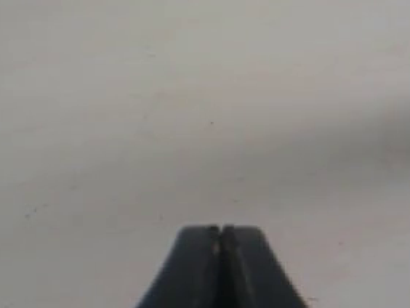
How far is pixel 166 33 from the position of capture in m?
0.508

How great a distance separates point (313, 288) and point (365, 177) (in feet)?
0.258

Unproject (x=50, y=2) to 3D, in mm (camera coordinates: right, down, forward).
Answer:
(-122, -119, 557)

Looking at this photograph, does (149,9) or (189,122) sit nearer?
(189,122)

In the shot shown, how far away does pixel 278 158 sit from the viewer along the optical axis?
39.6cm

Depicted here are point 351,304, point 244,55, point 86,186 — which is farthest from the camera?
point 244,55

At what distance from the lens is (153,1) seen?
54.7 centimetres

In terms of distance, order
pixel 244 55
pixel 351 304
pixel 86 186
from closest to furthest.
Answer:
pixel 351 304, pixel 86 186, pixel 244 55

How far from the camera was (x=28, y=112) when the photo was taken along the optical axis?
44.7 cm

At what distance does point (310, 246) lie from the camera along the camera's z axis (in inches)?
13.69

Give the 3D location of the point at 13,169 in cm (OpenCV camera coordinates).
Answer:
(-10.7, 0.8, 40.7)

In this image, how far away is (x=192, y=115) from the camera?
43.2 centimetres

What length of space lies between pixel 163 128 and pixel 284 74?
0.091 meters

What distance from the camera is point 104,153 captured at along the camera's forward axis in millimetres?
411

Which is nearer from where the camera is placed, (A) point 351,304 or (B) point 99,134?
(A) point 351,304

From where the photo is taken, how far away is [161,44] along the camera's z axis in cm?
49.7

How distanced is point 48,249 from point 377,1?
308 millimetres

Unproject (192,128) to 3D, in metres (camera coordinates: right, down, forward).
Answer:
(-0.007, -0.015, 0.423)

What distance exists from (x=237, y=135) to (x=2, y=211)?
135 millimetres

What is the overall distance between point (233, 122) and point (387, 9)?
16.9 cm

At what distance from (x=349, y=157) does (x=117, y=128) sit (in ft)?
0.451

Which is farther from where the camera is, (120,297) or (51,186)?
(51,186)

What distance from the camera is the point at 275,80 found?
1.489ft
